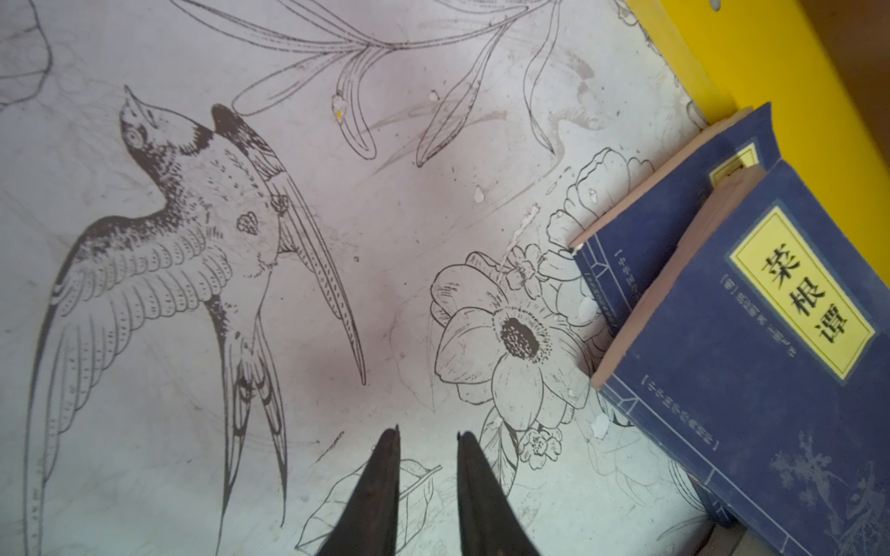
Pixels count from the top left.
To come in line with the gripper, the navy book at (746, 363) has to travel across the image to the left.
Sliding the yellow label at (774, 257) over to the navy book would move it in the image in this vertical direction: down.
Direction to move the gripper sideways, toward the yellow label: right.
